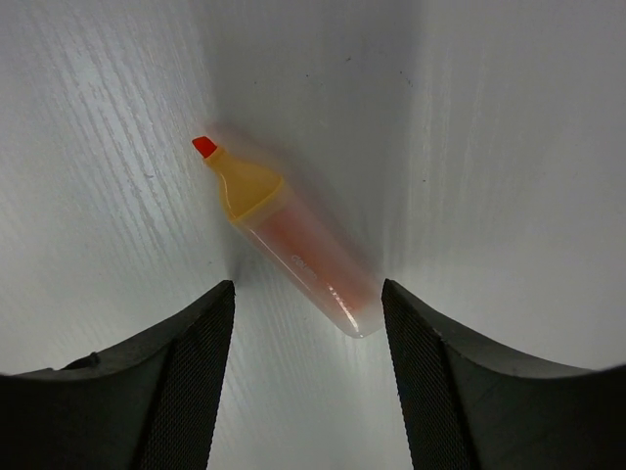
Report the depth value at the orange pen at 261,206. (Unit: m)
It's 0.124 metres away.
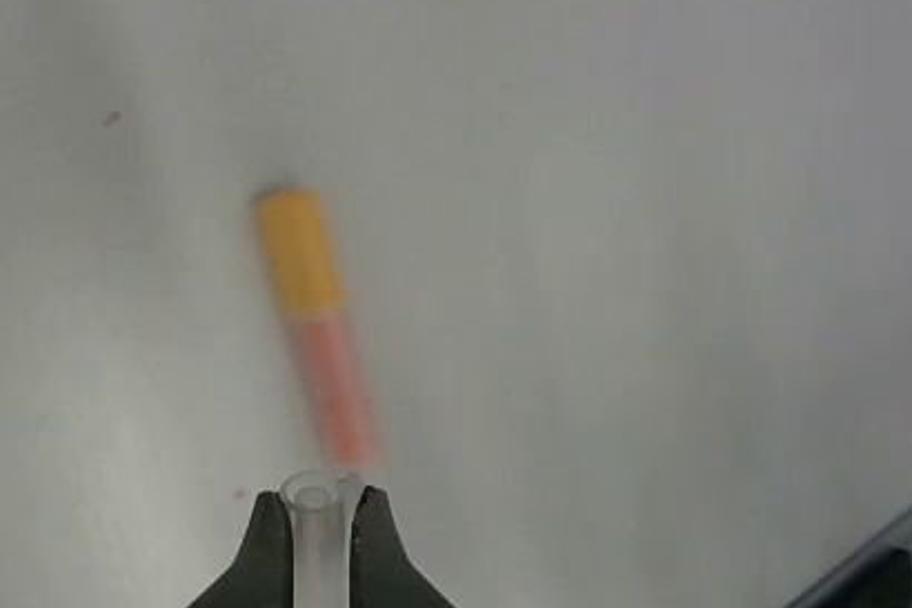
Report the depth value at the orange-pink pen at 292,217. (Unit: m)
It's 0.308 metres away.
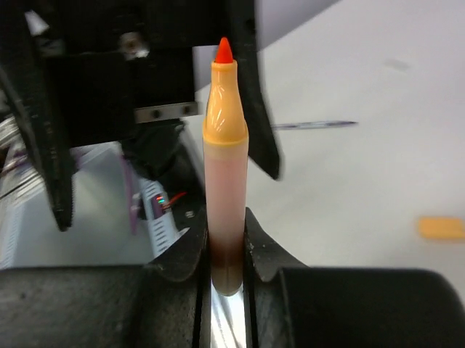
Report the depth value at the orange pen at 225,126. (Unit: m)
It's 0.078 metres away.
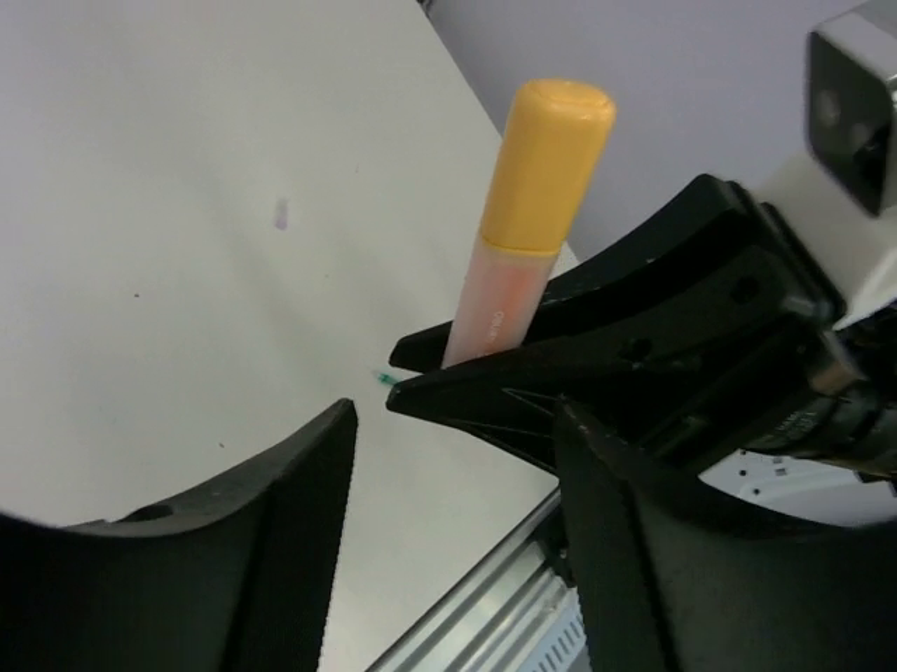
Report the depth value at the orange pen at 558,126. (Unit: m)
It's 0.115 metres away.
